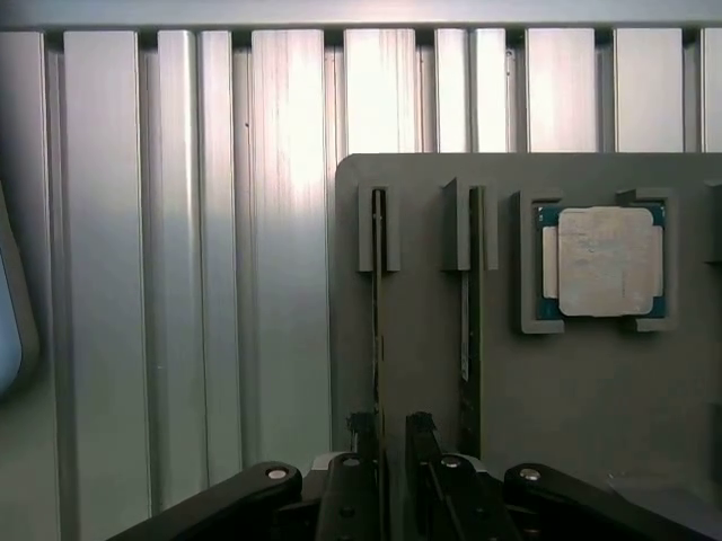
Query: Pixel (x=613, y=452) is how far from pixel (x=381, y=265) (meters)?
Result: As the crow flies, pixel (x=381, y=265) to pixel (x=613, y=452) is 0.130 m.
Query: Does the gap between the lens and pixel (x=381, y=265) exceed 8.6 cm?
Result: Yes
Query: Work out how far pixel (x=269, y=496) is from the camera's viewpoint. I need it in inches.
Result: From the lens, pixel (x=269, y=496) is about 3.7 in away.
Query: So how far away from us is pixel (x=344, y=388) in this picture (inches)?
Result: Seen from the camera, pixel (x=344, y=388) lies at a depth of 7.4 in.
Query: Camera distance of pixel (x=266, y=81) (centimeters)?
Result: Measured from the camera, pixel (x=266, y=81) is 19.2 cm away.
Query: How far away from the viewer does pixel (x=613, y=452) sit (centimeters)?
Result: From the viewpoint of this photo, pixel (x=613, y=452) is 18.9 cm away.
